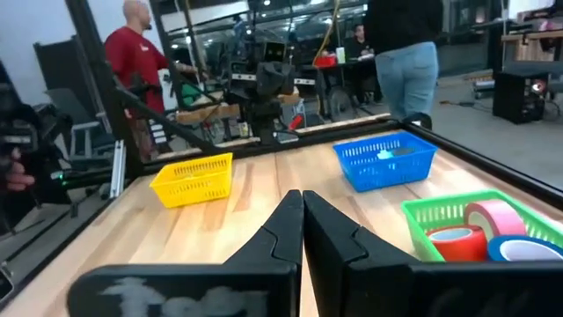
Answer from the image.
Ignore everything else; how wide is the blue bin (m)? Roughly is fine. 0.15
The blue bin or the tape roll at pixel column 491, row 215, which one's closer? tape roll
